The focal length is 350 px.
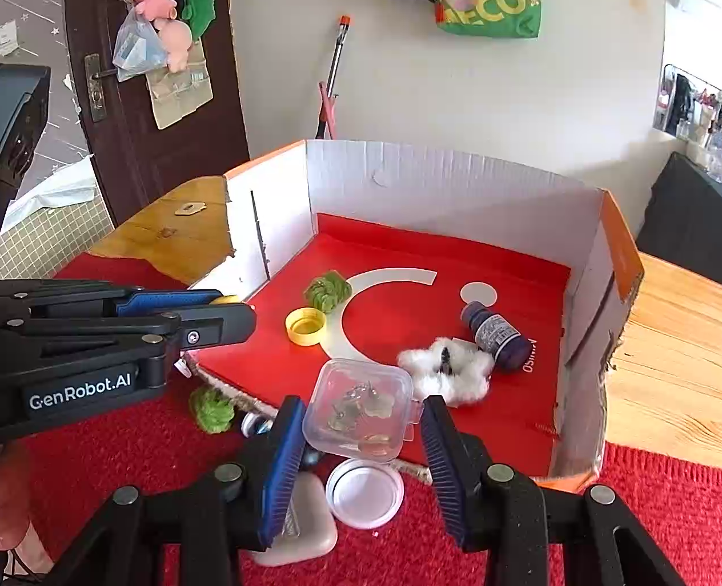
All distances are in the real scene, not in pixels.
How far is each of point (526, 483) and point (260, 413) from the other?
0.137 meters

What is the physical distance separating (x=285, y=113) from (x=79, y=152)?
918 mm

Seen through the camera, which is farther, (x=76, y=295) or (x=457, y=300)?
(x=457, y=300)

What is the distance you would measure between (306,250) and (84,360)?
29.3cm

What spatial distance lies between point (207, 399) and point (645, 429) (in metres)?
0.299

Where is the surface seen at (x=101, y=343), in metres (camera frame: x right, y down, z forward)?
(-0.077, 0.014, 0.083)

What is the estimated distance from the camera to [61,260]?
0.864 meters

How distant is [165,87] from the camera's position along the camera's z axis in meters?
1.059

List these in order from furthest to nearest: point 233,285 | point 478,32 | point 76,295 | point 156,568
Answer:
point 478,32
point 233,285
point 76,295
point 156,568

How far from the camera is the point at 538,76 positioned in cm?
91.4

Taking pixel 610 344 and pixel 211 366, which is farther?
pixel 211 366

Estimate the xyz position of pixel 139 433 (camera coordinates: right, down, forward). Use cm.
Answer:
(-15.8, 9.7, 19.8)

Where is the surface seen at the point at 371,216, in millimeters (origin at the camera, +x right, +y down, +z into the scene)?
(10, -75, 337)

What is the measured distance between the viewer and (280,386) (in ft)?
0.727

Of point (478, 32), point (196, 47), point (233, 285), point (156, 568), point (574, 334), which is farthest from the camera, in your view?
point (196, 47)

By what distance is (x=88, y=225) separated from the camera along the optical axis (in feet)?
3.069

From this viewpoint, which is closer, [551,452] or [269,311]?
[551,452]

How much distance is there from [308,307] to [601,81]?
1.228 metres

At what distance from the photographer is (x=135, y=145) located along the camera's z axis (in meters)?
1.072

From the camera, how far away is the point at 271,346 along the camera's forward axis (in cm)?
25.3

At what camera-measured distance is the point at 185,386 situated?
0.757ft

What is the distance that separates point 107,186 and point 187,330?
131.4cm

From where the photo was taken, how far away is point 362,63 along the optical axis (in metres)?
1.156
